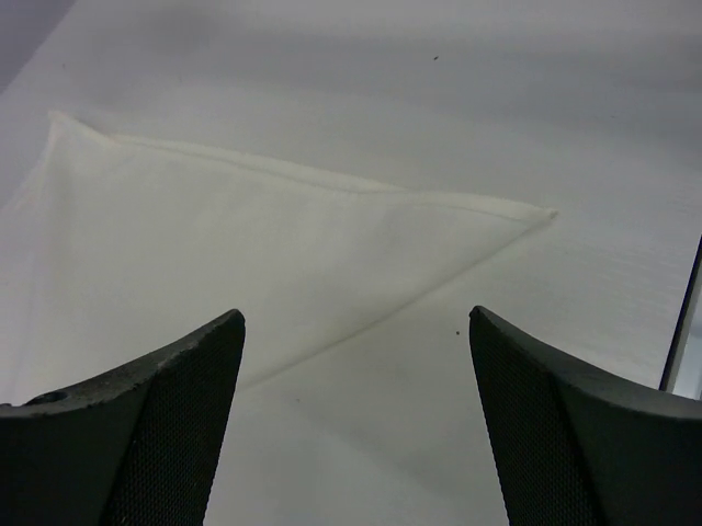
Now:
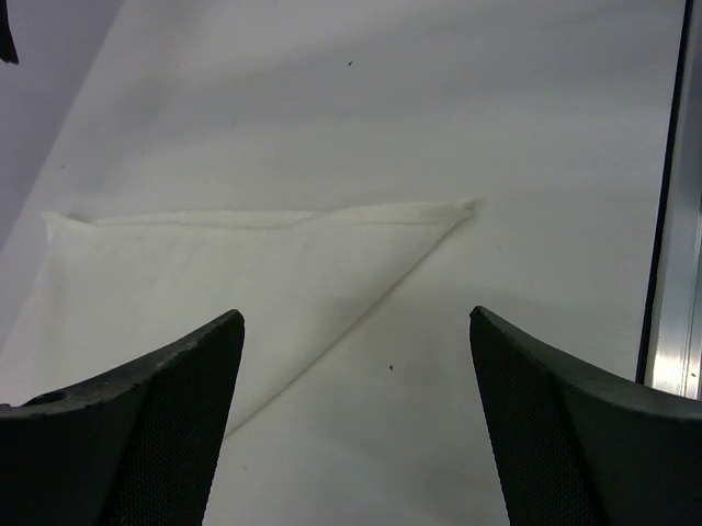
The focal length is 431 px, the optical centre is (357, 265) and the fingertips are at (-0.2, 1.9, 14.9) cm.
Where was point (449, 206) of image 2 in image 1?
[540, 211]
